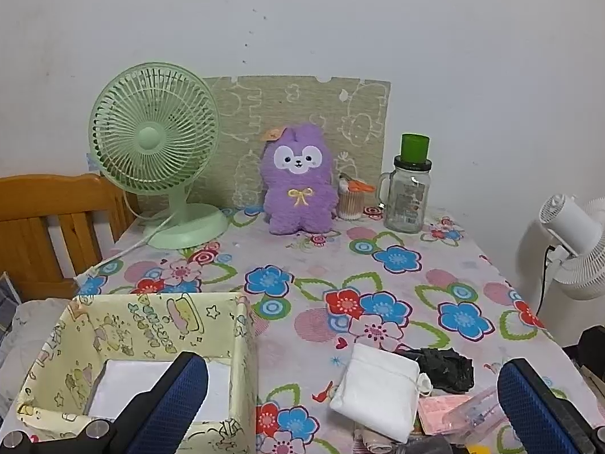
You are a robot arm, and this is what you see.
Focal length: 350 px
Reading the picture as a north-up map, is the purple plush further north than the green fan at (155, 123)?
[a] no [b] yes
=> [a]
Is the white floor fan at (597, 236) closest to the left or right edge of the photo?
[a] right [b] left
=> [a]
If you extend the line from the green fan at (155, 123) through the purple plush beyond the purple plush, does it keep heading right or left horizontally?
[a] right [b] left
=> [a]
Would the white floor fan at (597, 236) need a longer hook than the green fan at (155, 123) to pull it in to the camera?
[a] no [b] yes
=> [b]
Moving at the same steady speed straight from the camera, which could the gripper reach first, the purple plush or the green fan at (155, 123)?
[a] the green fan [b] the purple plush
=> [a]
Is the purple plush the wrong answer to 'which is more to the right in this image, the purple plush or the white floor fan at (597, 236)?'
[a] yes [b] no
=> [a]
